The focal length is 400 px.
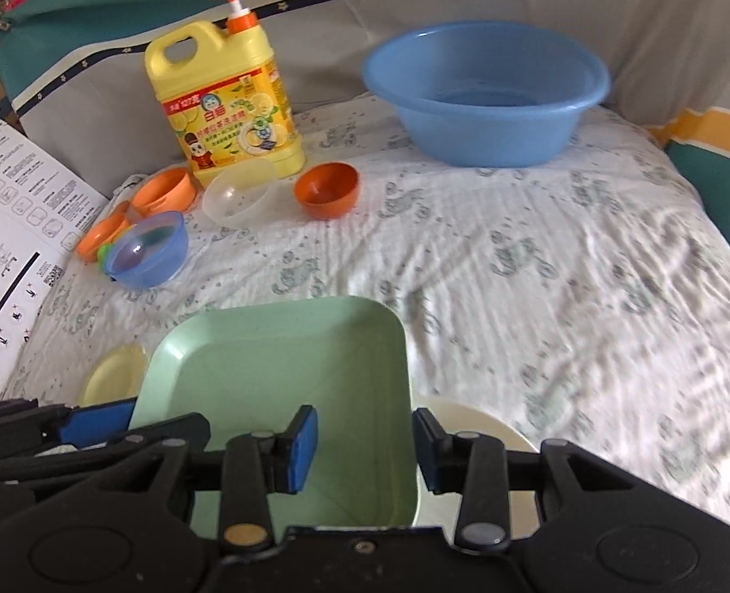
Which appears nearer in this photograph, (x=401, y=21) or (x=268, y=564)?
(x=268, y=564)

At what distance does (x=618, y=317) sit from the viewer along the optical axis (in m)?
0.252

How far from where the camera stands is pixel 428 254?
0.340 meters

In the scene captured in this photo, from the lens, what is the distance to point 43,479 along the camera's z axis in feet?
0.273

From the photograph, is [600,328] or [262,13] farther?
[262,13]

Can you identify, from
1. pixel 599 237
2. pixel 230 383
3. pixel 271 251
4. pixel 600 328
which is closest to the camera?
pixel 230 383

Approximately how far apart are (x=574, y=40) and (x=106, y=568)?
0.628 m

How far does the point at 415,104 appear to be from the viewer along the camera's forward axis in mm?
337

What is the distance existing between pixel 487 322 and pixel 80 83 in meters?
0.767

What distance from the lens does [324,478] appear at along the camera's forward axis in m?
0.145

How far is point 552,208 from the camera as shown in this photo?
343mm

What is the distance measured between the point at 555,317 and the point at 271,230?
285 mm

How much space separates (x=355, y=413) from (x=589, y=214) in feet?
0.980

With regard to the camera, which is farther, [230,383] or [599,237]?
[599,237]

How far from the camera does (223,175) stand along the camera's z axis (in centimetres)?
43.9

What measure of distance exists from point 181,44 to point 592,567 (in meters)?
0.714

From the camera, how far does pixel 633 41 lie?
375mm

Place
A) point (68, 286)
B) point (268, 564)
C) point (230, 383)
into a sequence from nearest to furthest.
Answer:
point (268, 564) → point (230, 383) → point (68, 286)

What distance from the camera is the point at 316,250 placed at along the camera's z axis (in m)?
0.376

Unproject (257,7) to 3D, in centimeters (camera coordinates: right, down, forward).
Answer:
(-16.0, -43.9, 48.0)

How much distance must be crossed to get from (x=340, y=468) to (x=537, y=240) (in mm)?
260

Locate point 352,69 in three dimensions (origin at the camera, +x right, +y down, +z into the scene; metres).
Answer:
(-0.018, -0.326, 0.514)

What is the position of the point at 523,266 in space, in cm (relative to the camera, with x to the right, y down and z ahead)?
(12.6, -2.5, 30.7)
